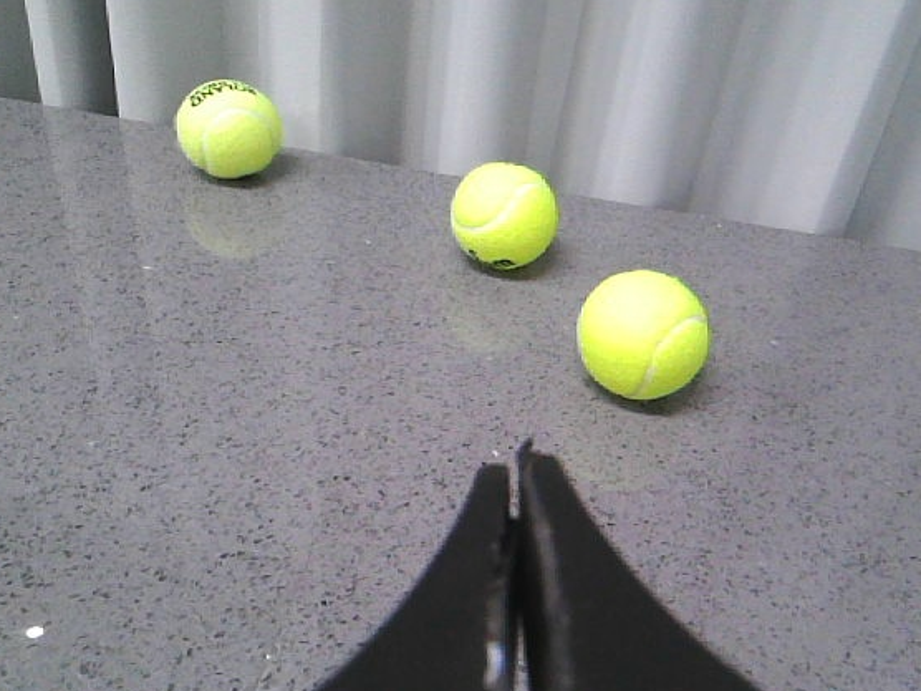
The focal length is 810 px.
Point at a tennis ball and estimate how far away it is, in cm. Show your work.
Location: (640, 325)
Edges: (577, 334), (708, 334)
Span in pixels = 708 - 577 = 131 px
Physical span: about 6.5 cm
Distance = focal length * physical span / span in pixels = 810 * 6.5 / 131 = 40.2 cm
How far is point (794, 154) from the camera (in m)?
0.630
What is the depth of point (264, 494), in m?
0.341
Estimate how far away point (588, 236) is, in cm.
58.5
